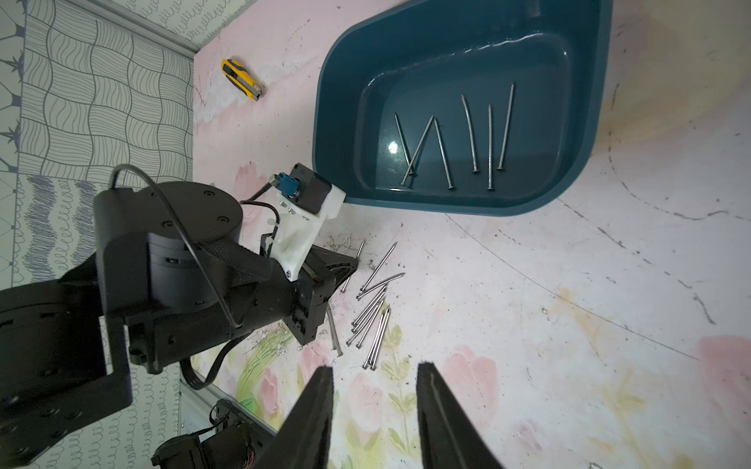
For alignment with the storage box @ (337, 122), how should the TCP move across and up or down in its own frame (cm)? 4.4 to the left; 5.5 up
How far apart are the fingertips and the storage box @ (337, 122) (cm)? 27.6
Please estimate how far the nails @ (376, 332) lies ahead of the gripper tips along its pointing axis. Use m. 0.172
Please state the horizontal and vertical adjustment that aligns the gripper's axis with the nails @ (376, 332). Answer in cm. 0.3 to the right; 16.1 down
